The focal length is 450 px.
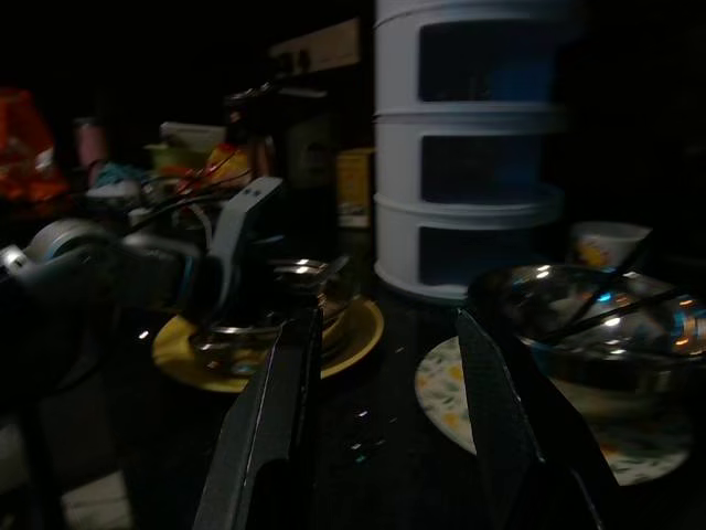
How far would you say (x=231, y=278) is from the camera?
36.3 centimetres

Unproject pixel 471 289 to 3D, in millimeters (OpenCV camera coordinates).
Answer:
(97, 24, 363)

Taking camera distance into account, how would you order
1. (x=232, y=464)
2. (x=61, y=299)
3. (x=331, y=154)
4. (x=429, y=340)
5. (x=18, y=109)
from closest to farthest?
(x=232, y=464)
(x=61, y=299)
(x=429, y=340)
(x=331, y=154)
(x=18, y=109)

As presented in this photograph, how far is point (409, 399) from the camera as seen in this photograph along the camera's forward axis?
0.349 meters

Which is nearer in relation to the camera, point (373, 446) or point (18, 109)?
point (373, 446)

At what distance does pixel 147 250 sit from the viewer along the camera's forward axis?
12.98 inches

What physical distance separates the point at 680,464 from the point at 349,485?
0.663 ft

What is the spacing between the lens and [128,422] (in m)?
0.337

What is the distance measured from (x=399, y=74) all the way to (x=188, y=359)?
13.96 inches

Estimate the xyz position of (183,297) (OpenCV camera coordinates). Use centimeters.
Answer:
(-13.3, 2.9, 34.8)

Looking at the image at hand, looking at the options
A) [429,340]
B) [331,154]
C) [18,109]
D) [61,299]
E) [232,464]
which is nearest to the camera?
[232,464]

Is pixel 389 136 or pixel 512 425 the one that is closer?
pixel 512 425

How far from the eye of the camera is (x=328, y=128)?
788 millimetres

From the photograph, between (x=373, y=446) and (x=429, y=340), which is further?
(x=429, y=340)

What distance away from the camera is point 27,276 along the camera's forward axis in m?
0.261

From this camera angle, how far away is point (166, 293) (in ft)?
1.115

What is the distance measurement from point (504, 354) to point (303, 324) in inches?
1.62

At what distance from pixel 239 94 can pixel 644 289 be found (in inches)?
25.03

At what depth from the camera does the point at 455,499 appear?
259 millimetres

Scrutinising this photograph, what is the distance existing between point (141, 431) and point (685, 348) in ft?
1.252

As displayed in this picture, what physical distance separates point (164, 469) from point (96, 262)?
14.5cm

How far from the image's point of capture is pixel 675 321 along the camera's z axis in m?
0.309

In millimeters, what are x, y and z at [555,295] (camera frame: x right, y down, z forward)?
(172, 30, 374)
